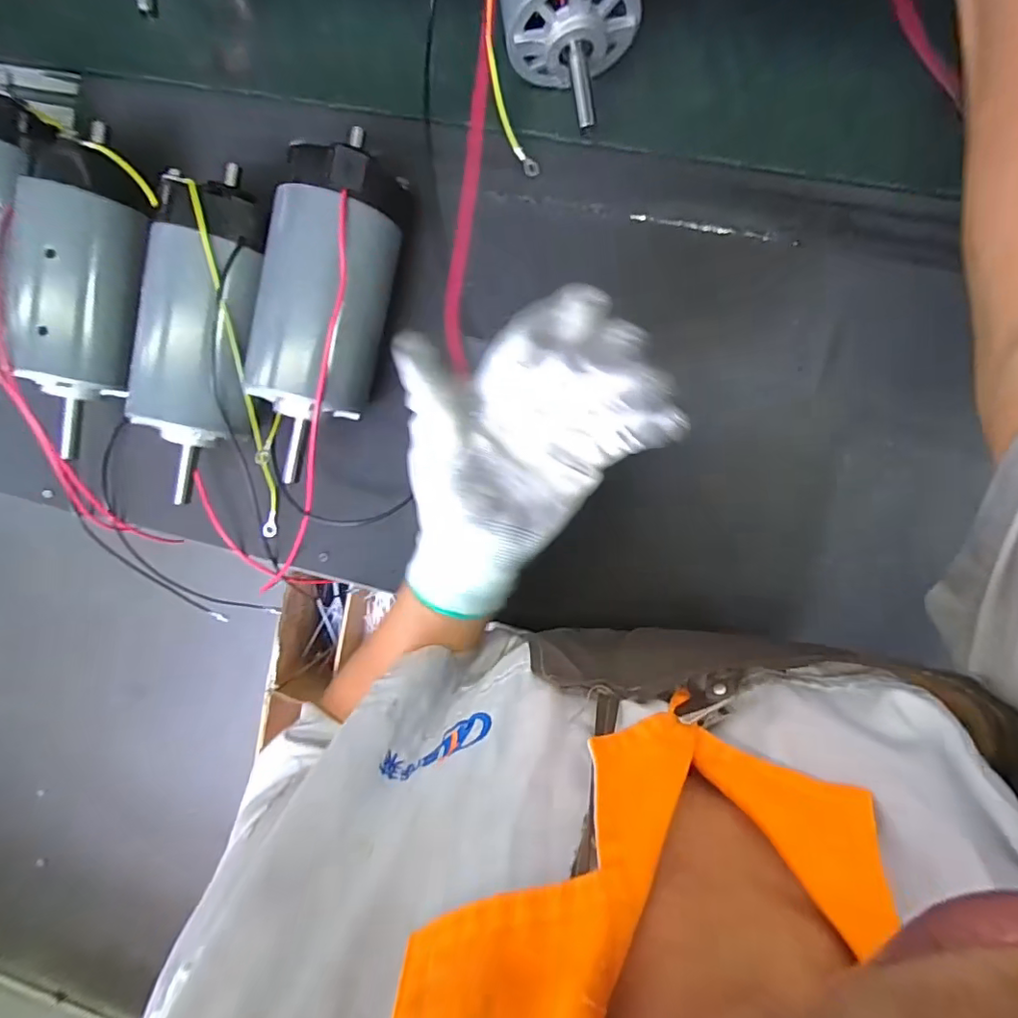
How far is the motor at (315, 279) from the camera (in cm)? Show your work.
Endpoints: (355, 126), (288, 486)
Physical size ~ 24.5 cm
Size in pixels = sqrt((355 - 288)**2 + (486 - 126)**2) = 366 px
Focal length ~ 540 px
Distance = focal length * physical size / size in pixels = 540 * 24.5 / 366 = 36.1 cm
